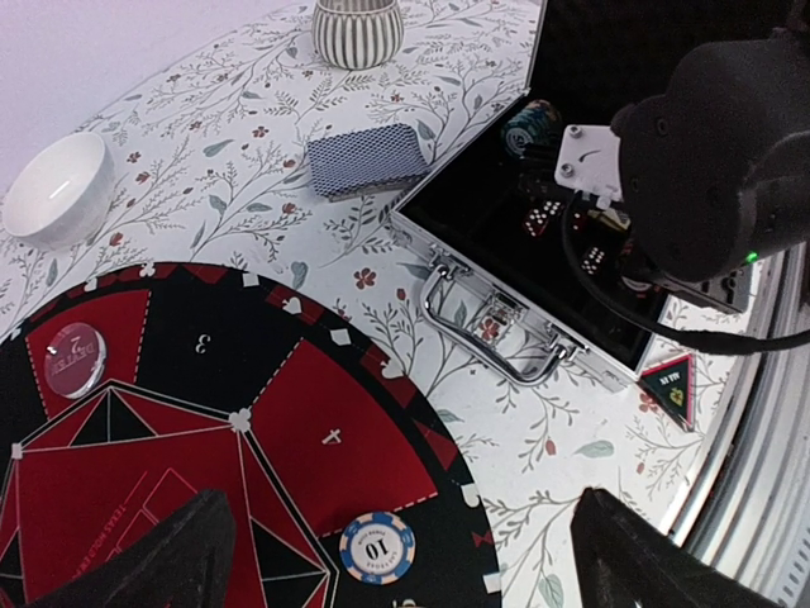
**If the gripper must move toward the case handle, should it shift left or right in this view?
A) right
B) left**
A) right

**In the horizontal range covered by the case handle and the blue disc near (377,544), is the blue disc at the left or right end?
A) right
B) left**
B) left

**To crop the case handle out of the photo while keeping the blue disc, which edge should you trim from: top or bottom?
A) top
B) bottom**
A) top

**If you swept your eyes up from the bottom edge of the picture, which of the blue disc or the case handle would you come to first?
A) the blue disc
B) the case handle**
A) the blue disc

